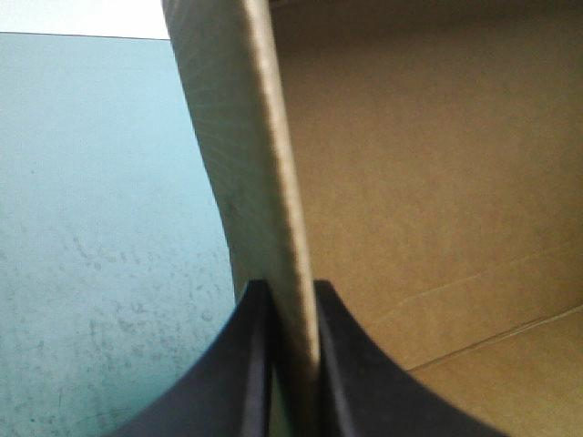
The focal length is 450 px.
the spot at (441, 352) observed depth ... 24.3 cm
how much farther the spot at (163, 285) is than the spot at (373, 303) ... 14.7 cm
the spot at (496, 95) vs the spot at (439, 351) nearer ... the spot at (496, 95)
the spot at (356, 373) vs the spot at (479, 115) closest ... the spot at (356, 373)
